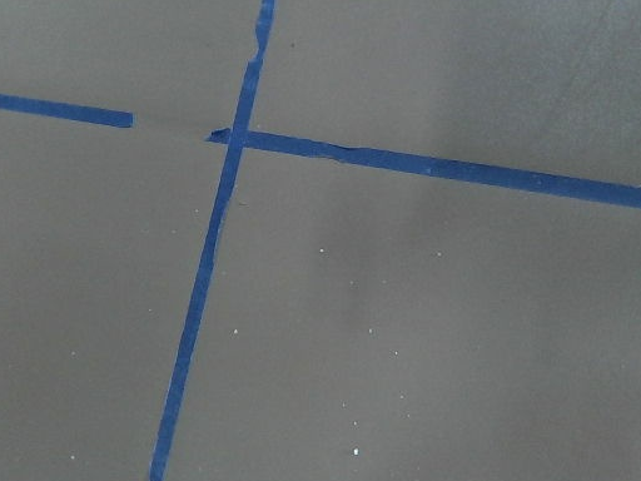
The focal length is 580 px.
(1) which one is more distant the spot at column 190, row 15 or the spot at column 264, row 417
Solution: the spot at column 190, row 15
(2) i need the depth for the spot at column 481, row 109
Give it in centimeters.
Solution: 29.7cm
(3) Say whether the spot at column 526, row 109 is located less than 20cm from the camera that shot this.
Solution: no
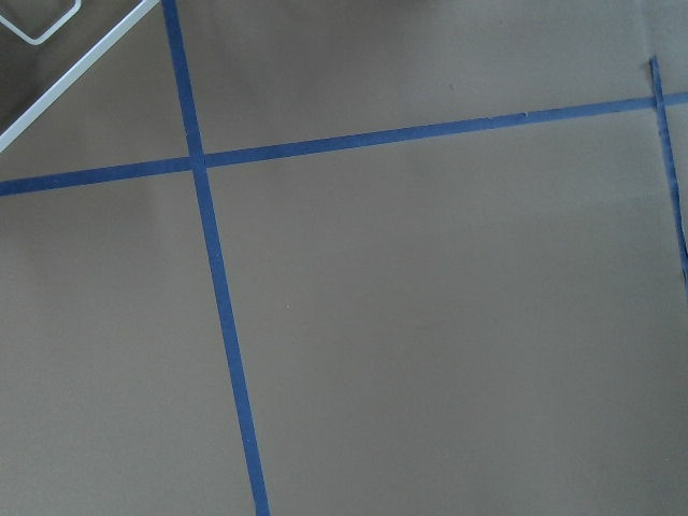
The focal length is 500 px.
(4) which one is more distant the spot at column 88, row 428 or the spot at column 665, row 60
Solution: the spot at column 665, row 60
(5) i need the depth for the spot at column 159, row 455
Give it in centimeters.
Solution: 35.3cm
(6) Say whether the spot at column 584, row 280 is located less than 91cm from the camera that shot this.
Solution: yes
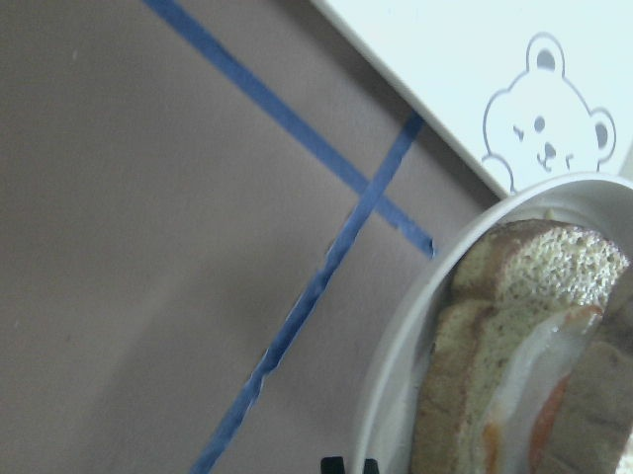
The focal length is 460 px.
(7) which one is more distant the spot at column 122, row 449 or the spot at column 370, row 261
Solution: the spot at column 370, row 261
(8) i need the depth for the spot at column 444, row 185
Give it in centimeters.
Solution: 26.2cm
(9) Say whether the spot at column 555, row 150 is located less than 43cm from the camera that shot this.
Solution: yes
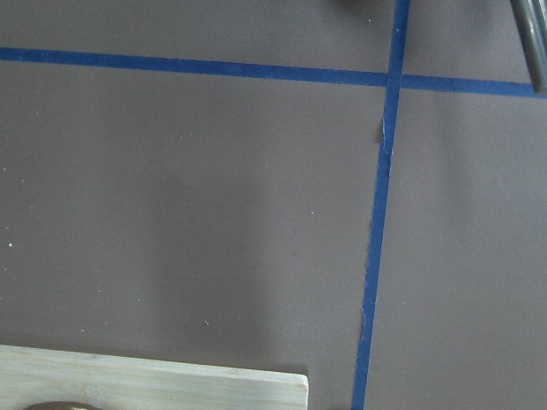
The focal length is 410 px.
(10) i need the depth for the spot at column 109, row 240
Give it in centimeters.
Solution: 33.2cm
(11) Say whether the spot at column 370, row 206 is located less than 10cm from the camera that shot this.
Solution: no
